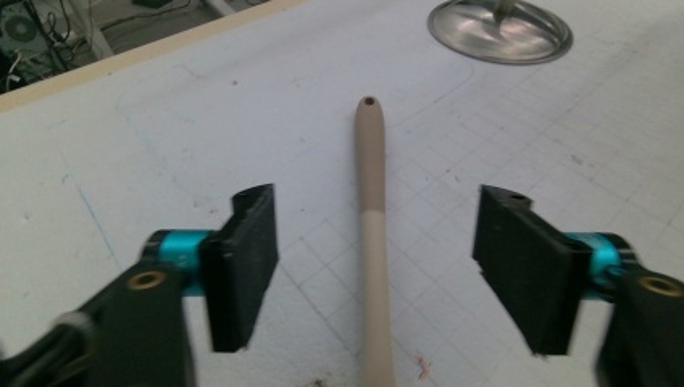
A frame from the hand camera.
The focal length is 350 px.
Of the spot at (x=370, y=179) and the spot at (x=276, y=324), the one sitting further away is the spot at (x=370, y=179).
Between the spot at (x=444, y=28) and the spot at (x=389, y=173), the one closer to the camera is the spot at (x=389, y=173).
The spot at (x=136, y=118) has a depth from the camera of twenty-eight centimetres.
